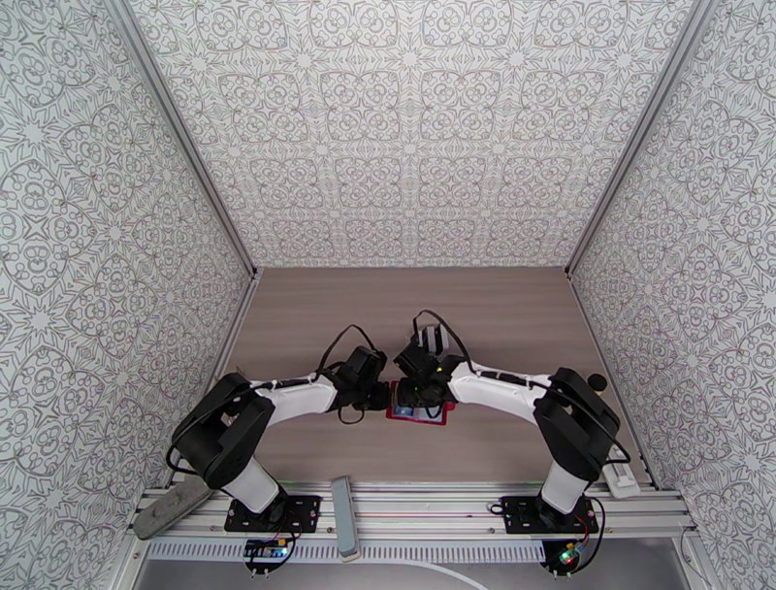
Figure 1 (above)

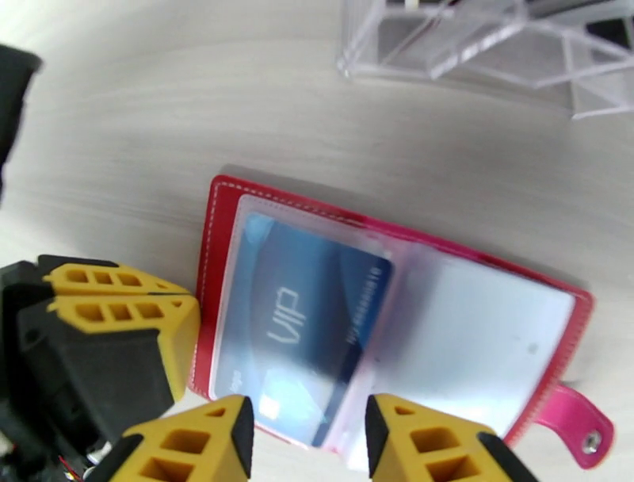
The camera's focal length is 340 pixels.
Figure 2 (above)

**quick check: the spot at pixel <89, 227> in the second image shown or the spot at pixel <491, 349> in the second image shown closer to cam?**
The spot at pixel <491, 349> in the second image shown

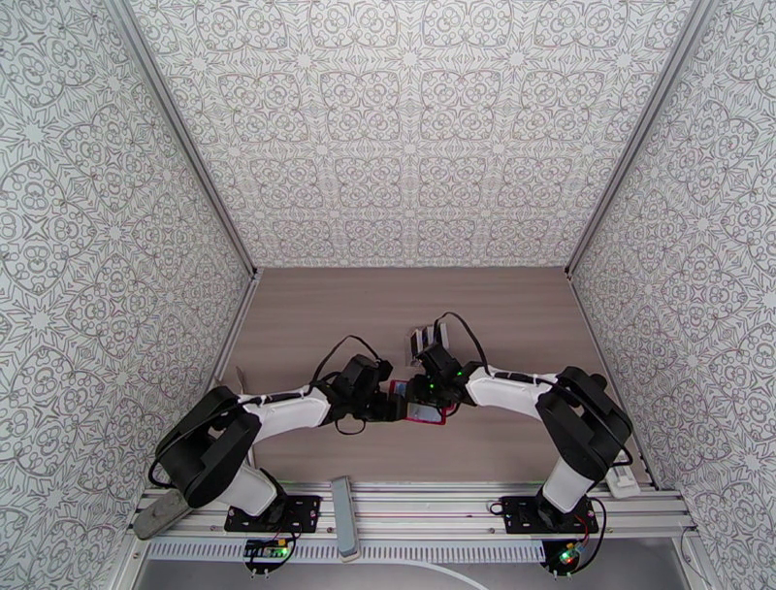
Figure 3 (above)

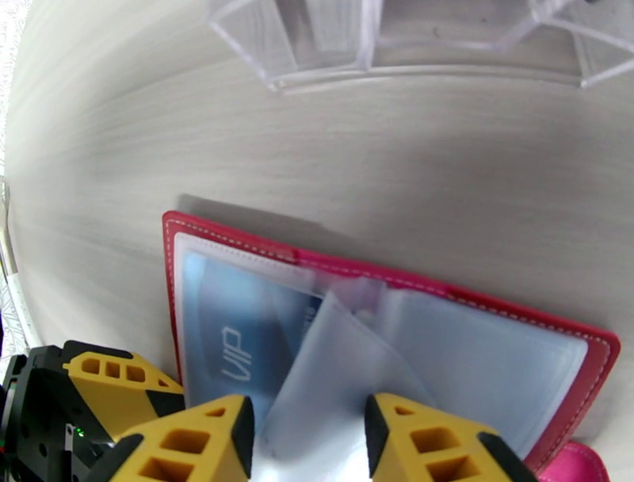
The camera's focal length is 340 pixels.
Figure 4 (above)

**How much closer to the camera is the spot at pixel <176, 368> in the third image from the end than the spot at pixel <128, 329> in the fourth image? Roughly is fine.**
6 cm

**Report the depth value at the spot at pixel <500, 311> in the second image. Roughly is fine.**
10 cm

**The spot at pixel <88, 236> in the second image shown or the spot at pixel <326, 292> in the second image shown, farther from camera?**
The spot at pixel <88, 236> in the second image shown

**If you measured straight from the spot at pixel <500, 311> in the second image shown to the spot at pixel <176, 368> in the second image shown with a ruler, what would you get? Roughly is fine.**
11 cm

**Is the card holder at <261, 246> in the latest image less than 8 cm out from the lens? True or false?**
False

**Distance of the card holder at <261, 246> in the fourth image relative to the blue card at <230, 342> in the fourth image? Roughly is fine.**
3 cm

